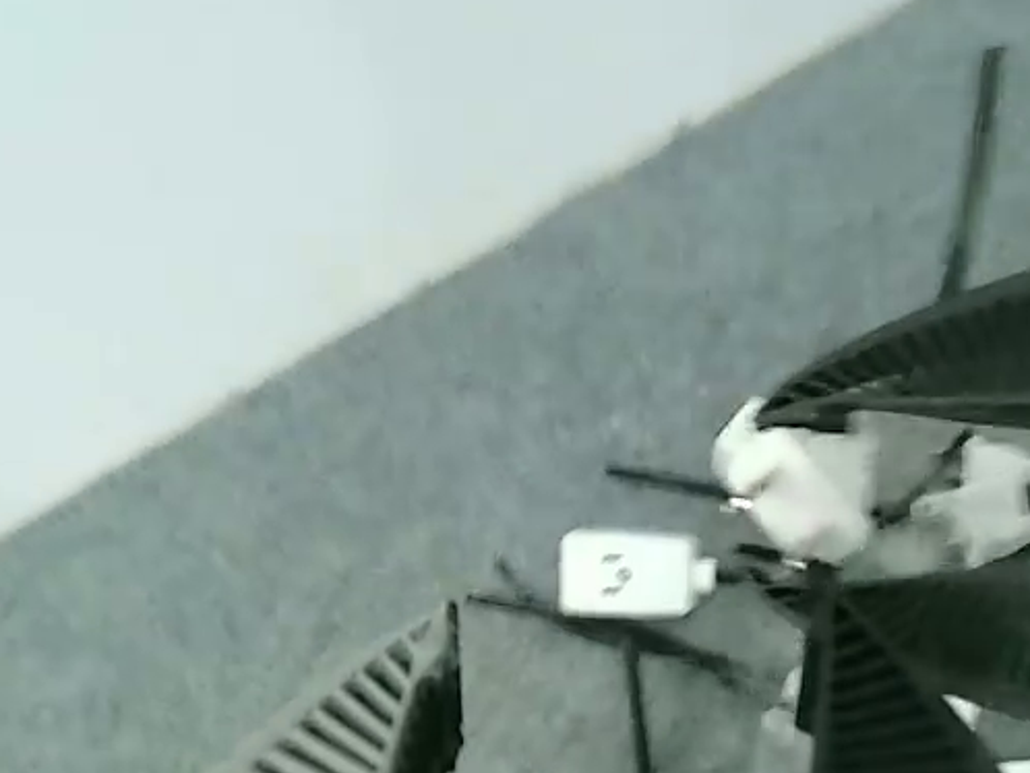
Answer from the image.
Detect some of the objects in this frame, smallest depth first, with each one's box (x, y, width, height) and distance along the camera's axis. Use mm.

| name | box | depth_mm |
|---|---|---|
| black cable tie | [875, 428, 99, 101] | 371 |
| black cable tie | [604, 463, 126, 39] | 393 |

